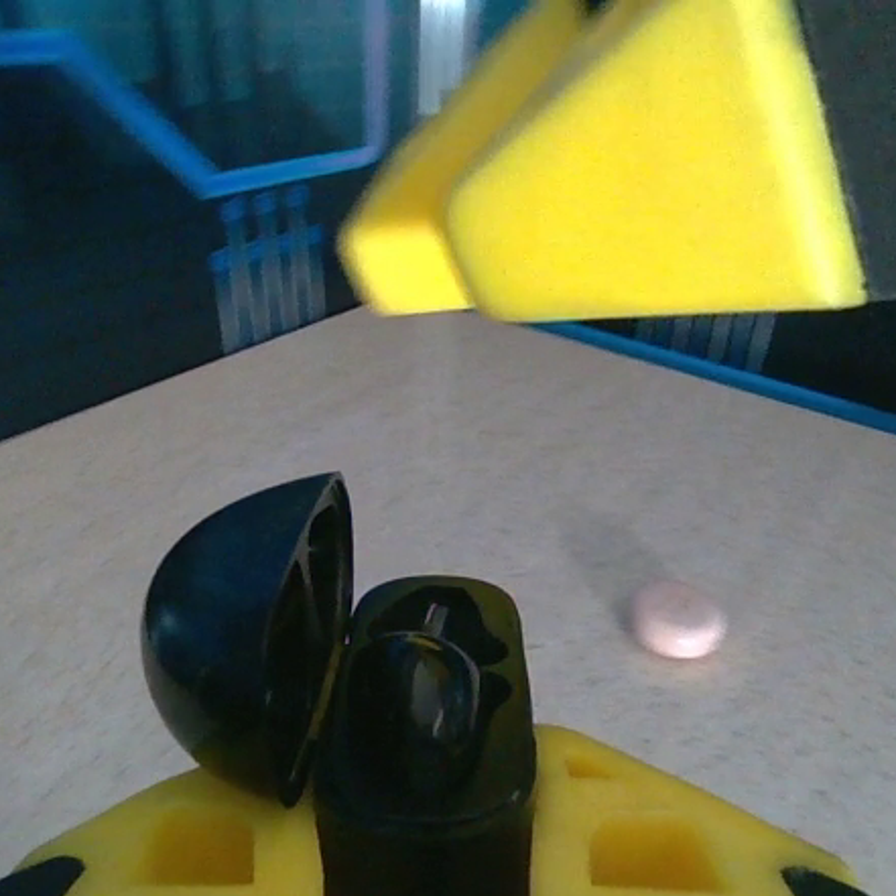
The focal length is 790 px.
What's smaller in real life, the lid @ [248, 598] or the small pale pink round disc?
the lid

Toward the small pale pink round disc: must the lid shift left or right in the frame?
right

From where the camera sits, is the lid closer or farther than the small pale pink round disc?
closer

